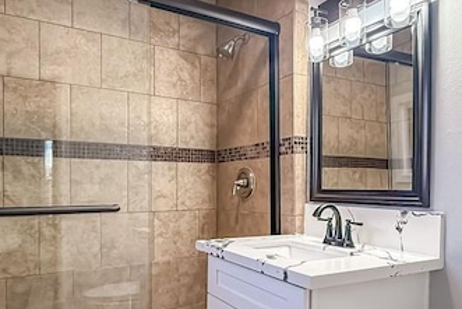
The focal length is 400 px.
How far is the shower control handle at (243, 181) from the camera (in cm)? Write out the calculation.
Endpoints: (243, 167), (243, 199)
Physical span ~ 17.6 cm
Span in the image = 199 - 167 = 32 px
Distance = focal length * physical span / span in the image = 400 * 17.6 / 32 = 220.0 cm
